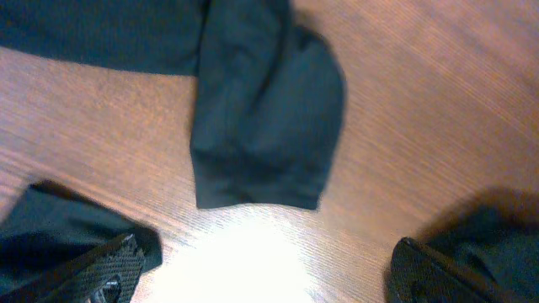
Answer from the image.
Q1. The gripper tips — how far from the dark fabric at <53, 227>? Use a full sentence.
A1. The dark fabric at <53, 227> lies roughly 8.5 inches from the fingertips.

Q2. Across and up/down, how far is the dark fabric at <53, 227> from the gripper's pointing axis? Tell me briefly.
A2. Go 6.9 inches left and 3.1 inches down.

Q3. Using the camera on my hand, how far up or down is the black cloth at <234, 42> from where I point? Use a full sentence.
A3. To bring the jaws onto the black cloth at <234, 42> vertically in the wrist view, the gripper should travel 2.3 inches up.

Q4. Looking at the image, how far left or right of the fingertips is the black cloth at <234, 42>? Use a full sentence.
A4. The left/right displacement of the black cloth at <234, 42> relative to the tool tip is 1.1 inches left.

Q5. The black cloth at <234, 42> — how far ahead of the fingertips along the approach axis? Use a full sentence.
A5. The approach-axis offset between the TCP and the black cloth at <234, 42> is 6.6 inches.

